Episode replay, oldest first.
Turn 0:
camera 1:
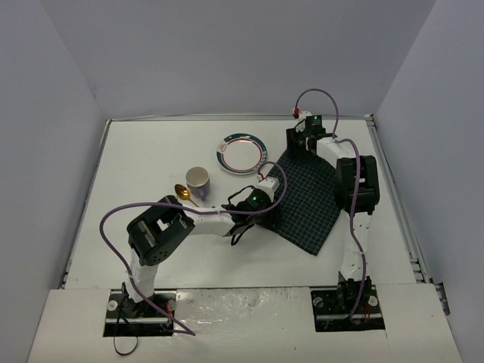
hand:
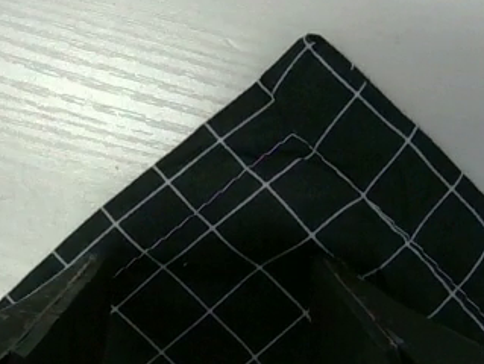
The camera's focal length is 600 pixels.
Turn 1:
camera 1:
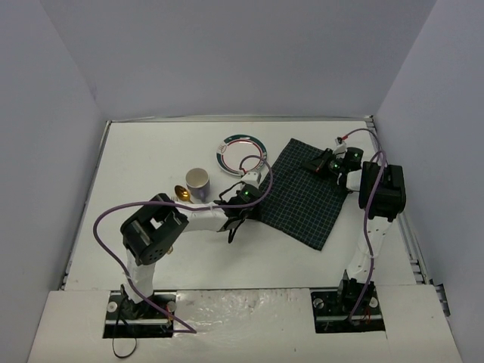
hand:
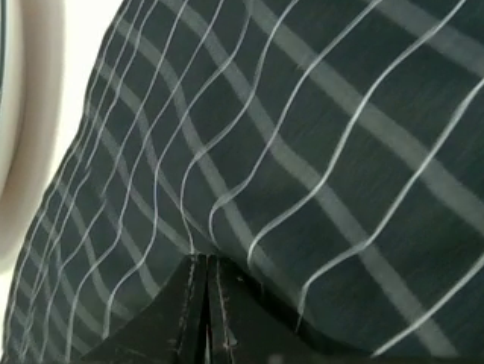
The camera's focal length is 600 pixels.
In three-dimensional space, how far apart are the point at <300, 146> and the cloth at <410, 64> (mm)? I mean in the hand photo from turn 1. 30 millimetres.
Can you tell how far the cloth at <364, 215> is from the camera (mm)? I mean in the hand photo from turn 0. 147 millimetres.
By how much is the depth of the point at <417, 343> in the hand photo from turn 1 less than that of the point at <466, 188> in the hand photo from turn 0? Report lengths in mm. 49 millimetres.
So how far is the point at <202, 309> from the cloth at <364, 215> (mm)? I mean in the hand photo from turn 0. 47 millimetres.
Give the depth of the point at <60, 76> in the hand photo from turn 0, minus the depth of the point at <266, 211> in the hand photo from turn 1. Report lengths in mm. 20 millimetres.
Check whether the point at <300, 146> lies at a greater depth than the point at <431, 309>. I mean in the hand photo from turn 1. Yes.
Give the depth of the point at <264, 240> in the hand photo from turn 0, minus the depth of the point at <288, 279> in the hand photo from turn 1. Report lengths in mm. 24 millimetres.
